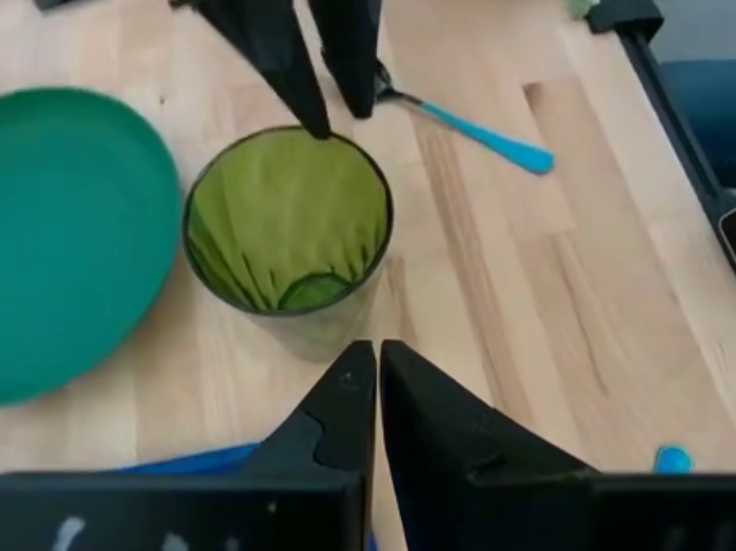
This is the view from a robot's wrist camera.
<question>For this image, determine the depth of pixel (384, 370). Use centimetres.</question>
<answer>Its depth is about 9.2 cm.</answer>
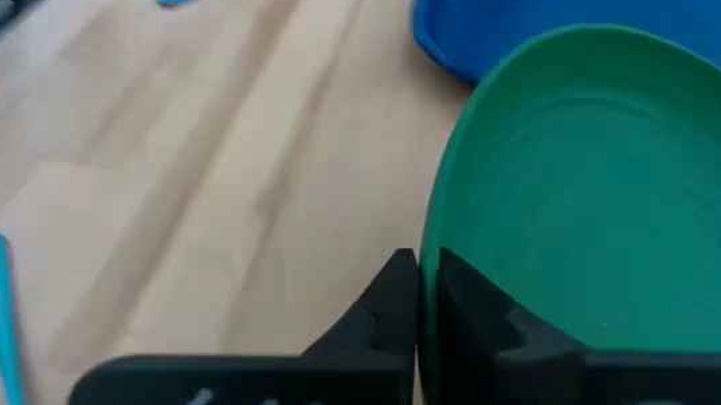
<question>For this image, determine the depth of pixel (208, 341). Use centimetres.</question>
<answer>Its depth is about 19.1 cm.</answer>
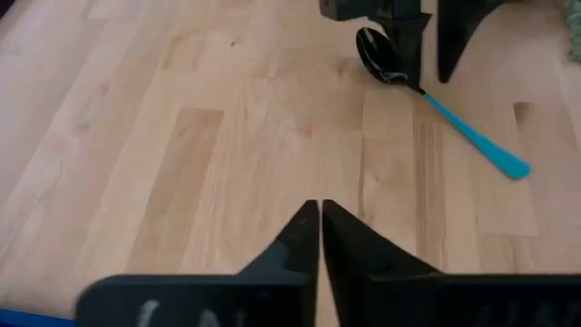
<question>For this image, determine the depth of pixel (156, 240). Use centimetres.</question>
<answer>Its depth is about 24.8 cm.</answer>
